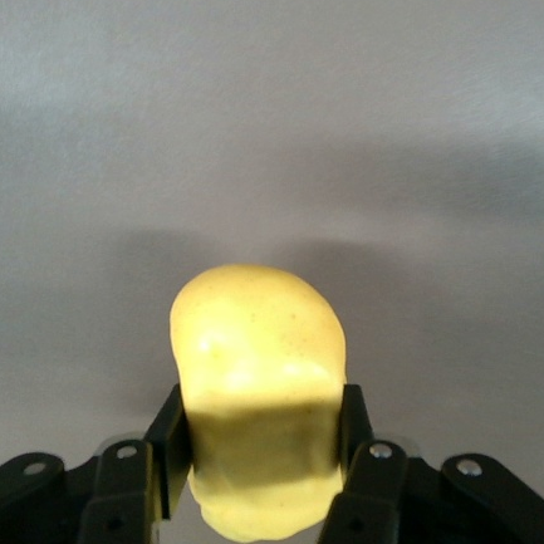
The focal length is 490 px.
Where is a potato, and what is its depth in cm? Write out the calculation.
Pixel: (255, 354)
Edges: (185, 411), (343, 389)
Size in the image = √((343 − 185)² + (411 − 389)²) = 160 px
Physical size ≈ 4.6 cm
Depth = focal length × physical size / size in the image = 490 × 4.6 / 160 = 14.1 cm
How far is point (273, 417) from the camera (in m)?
0.135
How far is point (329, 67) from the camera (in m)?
0.198
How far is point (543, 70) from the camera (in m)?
0.198
